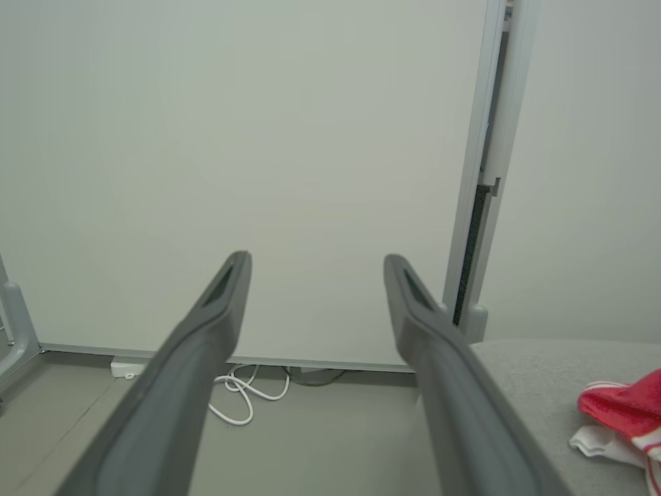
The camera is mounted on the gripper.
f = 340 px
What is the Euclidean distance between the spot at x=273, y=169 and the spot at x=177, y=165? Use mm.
182 millimeters

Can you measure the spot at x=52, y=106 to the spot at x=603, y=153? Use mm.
994 millimeters

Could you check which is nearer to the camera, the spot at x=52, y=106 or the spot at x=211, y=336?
the spot at x=211, y=336

